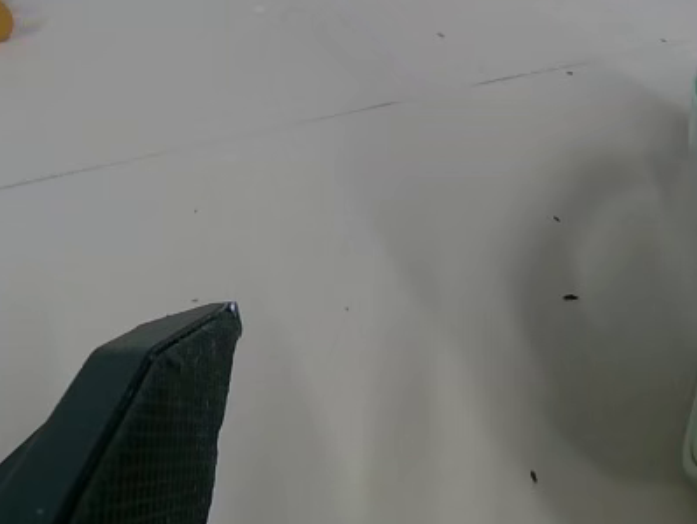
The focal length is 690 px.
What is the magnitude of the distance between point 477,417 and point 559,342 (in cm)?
4.4

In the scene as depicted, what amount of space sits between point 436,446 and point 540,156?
16.5 centimetres

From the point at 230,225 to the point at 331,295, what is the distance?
1.94 inches

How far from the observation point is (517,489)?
17.7 centimetres

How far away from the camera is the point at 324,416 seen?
19.2 centimetres

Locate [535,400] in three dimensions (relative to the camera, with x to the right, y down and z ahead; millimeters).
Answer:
(55, 41, 200)

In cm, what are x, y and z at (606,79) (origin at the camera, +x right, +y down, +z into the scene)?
(14.2, -10.1, 37.1)

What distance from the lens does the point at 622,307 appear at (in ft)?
0.77

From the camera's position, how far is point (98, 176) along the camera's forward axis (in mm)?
273

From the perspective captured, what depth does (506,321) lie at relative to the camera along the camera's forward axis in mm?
225

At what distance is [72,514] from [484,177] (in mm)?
249

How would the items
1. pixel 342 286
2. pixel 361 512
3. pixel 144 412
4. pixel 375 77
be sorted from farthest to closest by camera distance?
pixel 375 77 > pixel 342 286 > pixel 361 512 > pixel 144 412

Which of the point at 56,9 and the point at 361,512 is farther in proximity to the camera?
the point at 56,9

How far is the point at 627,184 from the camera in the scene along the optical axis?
0.29 meters

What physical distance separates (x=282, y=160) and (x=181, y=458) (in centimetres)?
21.7

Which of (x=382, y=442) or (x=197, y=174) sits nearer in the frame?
(x=382, y=442)

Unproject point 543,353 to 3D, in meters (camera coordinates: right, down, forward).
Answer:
(0.062, 0.029, 0.215)

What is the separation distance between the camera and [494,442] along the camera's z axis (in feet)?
0.62

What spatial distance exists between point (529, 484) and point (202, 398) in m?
0.12

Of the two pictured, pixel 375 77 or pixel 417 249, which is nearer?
pixel 417 249

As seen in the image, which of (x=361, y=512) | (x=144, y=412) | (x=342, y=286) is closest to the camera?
(x=144, y=412)

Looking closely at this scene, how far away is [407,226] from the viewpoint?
25.9 cm

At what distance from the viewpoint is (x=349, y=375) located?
204mm
